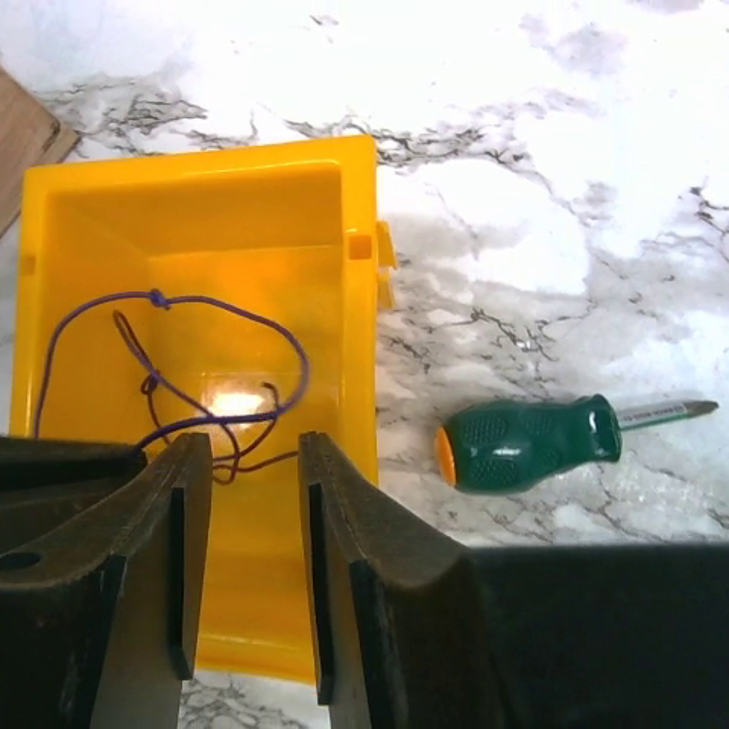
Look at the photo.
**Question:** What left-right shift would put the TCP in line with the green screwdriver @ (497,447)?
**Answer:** 8.1 centimetres to the right

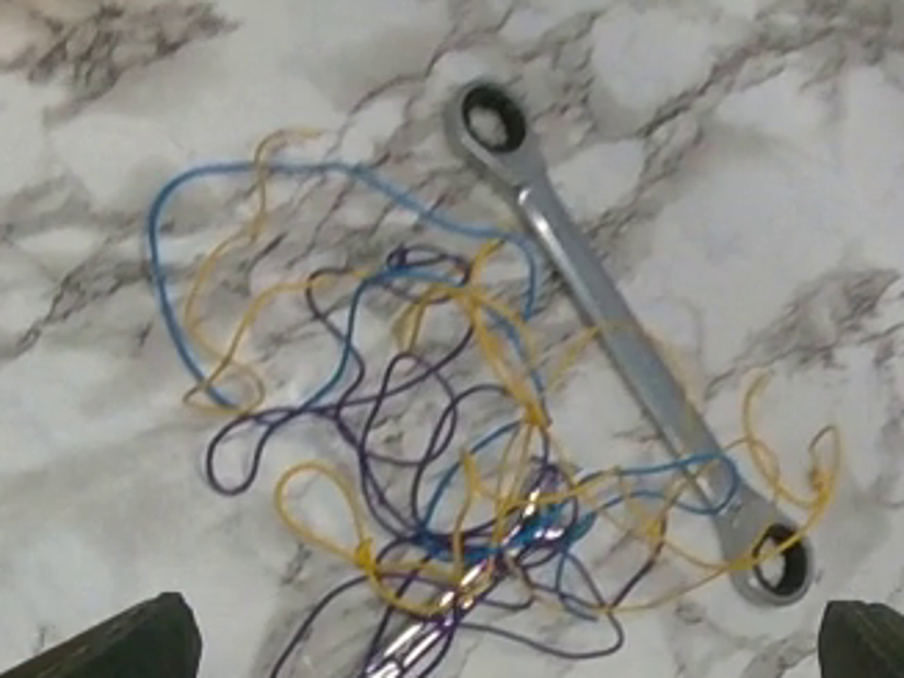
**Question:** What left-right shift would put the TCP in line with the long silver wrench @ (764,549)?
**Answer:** 8.8 centimetres to the right

